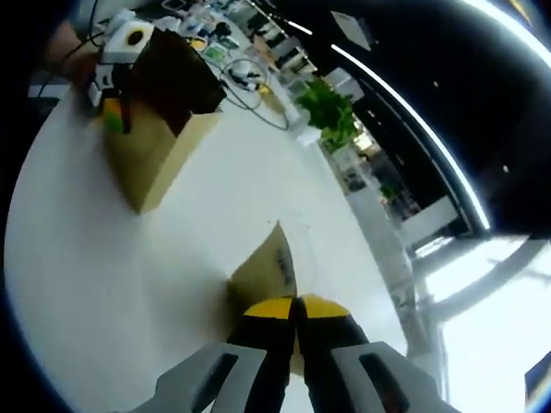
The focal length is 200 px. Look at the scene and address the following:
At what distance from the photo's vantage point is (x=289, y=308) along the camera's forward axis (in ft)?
0.311

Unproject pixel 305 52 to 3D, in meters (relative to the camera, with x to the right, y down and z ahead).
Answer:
(0.736, -4.517, 4.354)

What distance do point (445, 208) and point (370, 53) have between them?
4402 millimetres

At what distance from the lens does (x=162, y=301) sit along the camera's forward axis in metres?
0.165

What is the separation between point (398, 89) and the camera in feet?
9.892

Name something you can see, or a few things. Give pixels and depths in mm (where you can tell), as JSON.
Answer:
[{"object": "brown mask box", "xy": [163, 126], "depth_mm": 130}, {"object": "table", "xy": [95, 291]}, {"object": "flat brown mask", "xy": [265, 274]}]

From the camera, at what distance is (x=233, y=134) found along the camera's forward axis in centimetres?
46.3

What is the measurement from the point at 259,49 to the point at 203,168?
4.363ft

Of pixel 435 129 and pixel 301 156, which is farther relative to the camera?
pixel 435 129

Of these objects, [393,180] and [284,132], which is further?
[393,180]

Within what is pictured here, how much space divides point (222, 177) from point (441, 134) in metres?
4.155

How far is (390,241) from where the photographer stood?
93.5 cm

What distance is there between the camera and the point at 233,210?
33.0 centimetres

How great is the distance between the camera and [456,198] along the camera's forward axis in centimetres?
338.1

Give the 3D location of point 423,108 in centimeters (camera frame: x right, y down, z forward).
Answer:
(280.4, -195.1, 263.7)

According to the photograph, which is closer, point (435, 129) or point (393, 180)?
point (435, 129)

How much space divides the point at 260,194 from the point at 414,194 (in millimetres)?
5440

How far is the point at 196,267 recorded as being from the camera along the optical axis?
22.2cm
